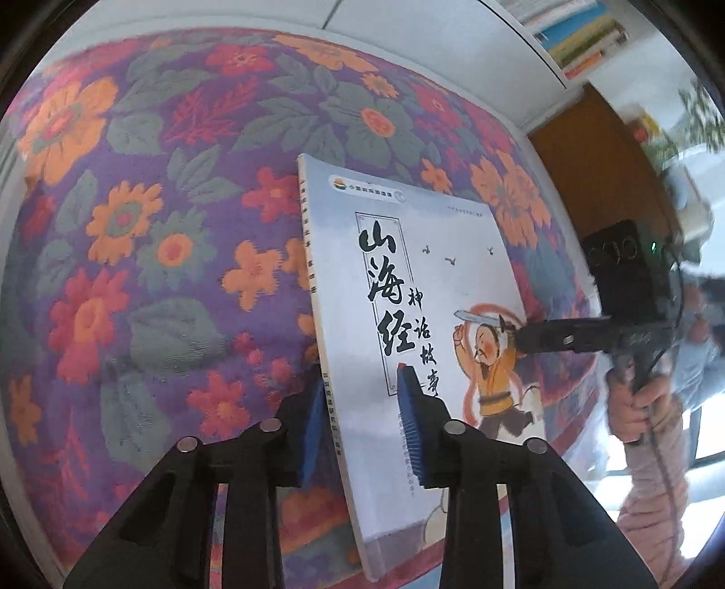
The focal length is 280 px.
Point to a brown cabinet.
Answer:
[598,171]

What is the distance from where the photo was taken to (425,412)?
0.089 m

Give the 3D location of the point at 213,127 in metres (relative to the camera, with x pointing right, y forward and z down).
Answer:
(-0.084, 0.120, -0.101)

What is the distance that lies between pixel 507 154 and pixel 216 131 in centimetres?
36.1

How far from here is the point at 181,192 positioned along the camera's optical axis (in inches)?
4.10

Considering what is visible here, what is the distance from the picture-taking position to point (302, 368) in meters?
0.112

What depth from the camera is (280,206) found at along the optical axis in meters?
0.128

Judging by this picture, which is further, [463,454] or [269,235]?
[269,235]

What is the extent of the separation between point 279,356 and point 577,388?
1.006 ft

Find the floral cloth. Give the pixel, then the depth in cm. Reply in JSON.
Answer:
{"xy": [158, 226], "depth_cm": 9.6}

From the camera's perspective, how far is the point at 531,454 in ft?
0.200

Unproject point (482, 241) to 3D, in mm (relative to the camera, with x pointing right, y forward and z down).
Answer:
(97, 201, -48)

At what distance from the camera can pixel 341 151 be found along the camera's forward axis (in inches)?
6.22

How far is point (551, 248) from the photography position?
0.918 feet

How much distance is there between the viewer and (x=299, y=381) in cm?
11.0

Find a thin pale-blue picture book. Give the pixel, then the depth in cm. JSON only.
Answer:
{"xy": [422, 295], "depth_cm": 15.4}

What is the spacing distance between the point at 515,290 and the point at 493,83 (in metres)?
0.458

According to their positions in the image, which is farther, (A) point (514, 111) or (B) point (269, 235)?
(A) point (514, 111)

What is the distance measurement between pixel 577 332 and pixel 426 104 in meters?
0.268

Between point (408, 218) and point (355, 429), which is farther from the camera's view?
point (408, 218)
